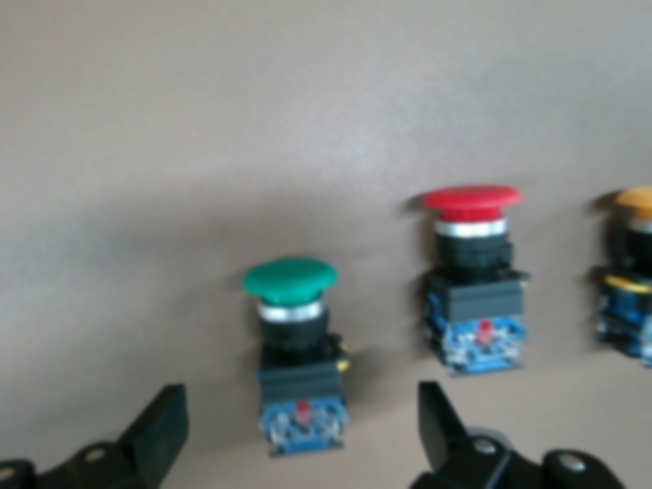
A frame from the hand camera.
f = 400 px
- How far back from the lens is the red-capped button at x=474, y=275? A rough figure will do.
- I'd estimate 0.16 m.
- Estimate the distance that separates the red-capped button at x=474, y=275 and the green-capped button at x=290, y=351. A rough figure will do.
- 0.08 m
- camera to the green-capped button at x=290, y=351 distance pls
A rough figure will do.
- 0.16 m.
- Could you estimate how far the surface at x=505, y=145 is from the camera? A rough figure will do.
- I'd say 0.18 m.
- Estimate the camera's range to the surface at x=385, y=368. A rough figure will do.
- Roughly 0.19 m.
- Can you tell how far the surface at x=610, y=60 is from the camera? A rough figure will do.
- It's roughly 0.18 m from the lens.
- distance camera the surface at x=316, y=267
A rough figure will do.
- The camera is 0.17 m from the surface at x=316, y=267.
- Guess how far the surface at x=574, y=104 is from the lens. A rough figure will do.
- 0.18 m, roughly.
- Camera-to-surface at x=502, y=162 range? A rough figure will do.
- 0.18 m from the camera.
